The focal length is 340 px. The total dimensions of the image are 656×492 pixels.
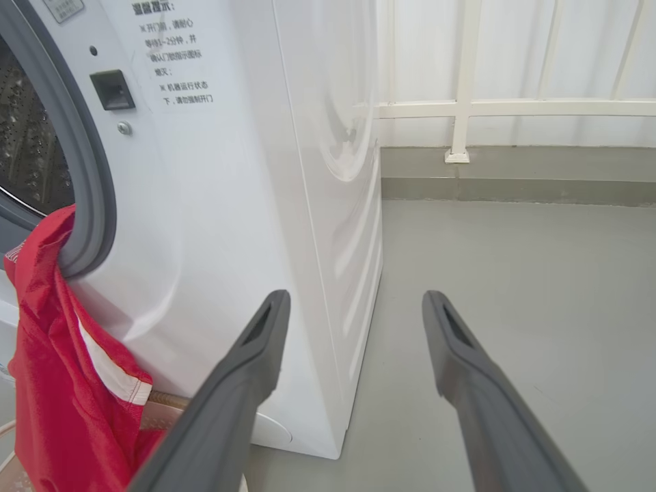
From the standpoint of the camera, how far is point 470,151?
3.883ft

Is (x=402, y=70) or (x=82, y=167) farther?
(x=402, y=70)

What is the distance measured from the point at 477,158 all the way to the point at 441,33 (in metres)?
0.39

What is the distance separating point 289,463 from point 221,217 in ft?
1.34

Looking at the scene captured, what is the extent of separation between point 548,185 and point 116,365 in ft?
3.60

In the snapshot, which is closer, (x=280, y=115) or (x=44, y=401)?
(x=280, y=115)

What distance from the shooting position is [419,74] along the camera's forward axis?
3.629 feet

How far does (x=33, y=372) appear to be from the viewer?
0.34 meters

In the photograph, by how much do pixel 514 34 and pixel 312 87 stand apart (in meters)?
1.05

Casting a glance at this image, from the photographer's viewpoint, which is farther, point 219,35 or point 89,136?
point 89,136

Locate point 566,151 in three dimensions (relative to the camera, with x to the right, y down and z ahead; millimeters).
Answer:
(803, -320, 1098)

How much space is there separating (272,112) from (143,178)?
0.385ft

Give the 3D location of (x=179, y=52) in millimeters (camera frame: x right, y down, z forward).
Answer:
(-76, -98, 180)

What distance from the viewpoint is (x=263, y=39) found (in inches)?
7.63

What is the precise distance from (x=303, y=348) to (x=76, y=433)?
0.907ft

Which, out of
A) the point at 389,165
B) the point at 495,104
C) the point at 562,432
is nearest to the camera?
the point at 562,432

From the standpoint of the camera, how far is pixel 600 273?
2.341 feet

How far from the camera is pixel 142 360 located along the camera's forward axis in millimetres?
385

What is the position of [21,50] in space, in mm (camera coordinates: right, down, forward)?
(-194, -124, 219)

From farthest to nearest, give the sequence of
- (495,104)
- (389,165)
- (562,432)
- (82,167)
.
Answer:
(389,165) > (495,104) > (562,432) > (82,167)

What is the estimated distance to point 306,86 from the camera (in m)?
0.26

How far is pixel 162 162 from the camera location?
0.24 metres

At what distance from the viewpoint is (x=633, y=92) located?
38.10 inches
